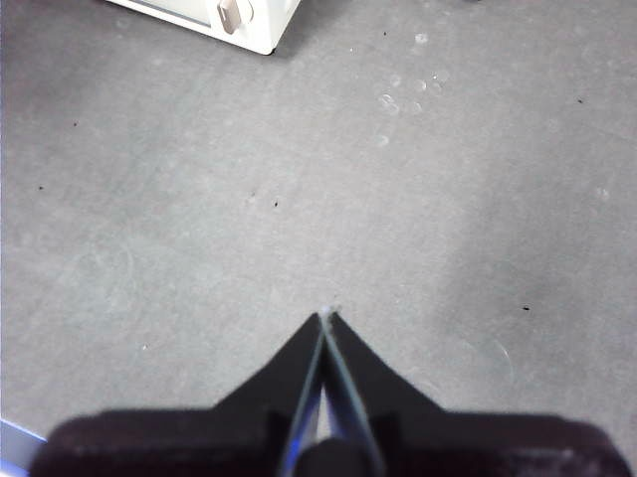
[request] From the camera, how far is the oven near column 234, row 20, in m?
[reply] about 0.41m
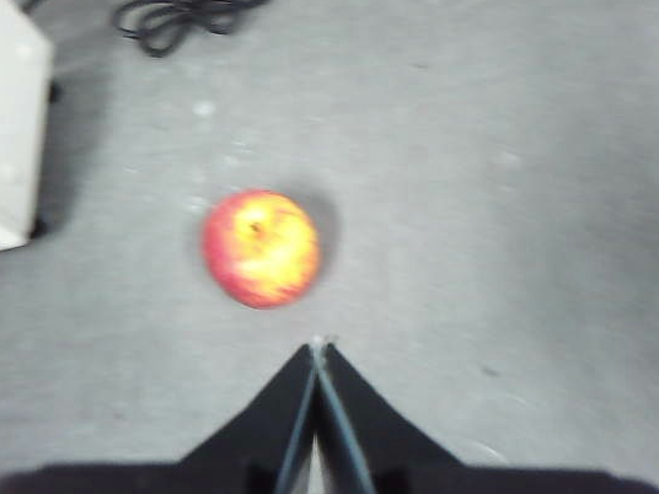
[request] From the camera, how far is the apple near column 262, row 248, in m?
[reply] about 0.34m
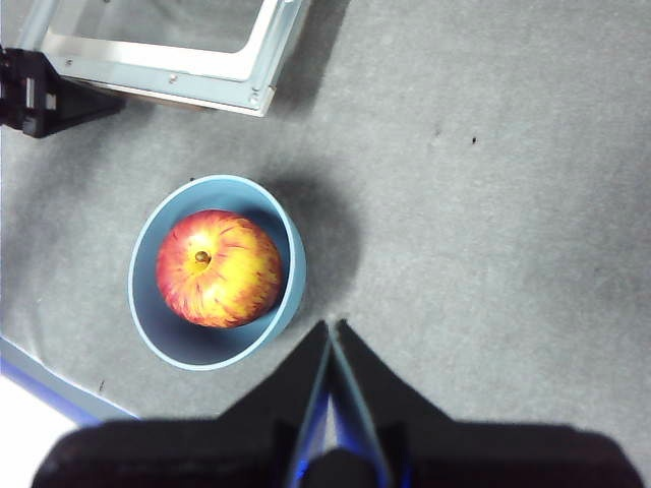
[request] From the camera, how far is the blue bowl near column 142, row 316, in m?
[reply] about 0.29m
